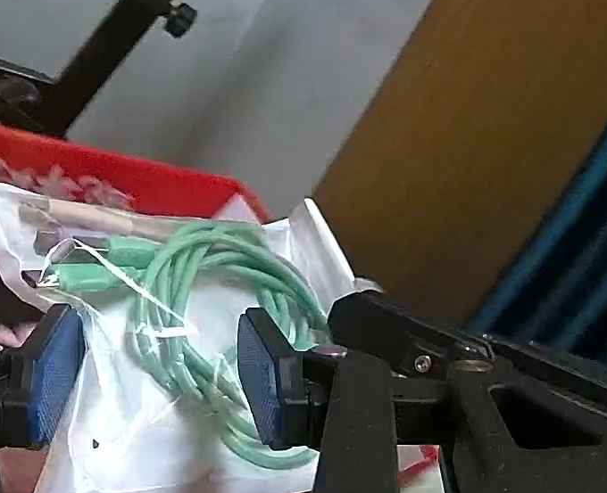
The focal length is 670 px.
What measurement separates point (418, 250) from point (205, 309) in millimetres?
696

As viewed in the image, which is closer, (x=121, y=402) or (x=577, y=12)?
(x=121, y=402)

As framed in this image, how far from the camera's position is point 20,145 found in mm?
332

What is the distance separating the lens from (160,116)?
4.237ft

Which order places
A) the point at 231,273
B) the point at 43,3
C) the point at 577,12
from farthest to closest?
the point at 43,3
the point at 577,12
the point at 231,273

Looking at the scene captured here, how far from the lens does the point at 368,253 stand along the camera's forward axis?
84.7cm

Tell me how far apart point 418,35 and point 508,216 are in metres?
0.276

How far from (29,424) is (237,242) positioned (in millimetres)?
119

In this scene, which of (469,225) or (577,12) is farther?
(469,225)

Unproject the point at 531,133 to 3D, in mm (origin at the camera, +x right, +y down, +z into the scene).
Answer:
(291, -132, 798)

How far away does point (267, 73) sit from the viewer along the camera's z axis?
3.727ft

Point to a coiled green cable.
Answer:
(169, 301)

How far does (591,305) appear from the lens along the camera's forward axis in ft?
2.865

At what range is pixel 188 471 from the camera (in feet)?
0.533

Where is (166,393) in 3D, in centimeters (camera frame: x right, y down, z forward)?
(-3.4, 3.9, 16.8)

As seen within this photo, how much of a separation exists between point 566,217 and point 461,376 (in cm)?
82.5

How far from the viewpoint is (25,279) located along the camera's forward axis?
0.538ft

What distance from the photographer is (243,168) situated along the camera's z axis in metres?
1.121
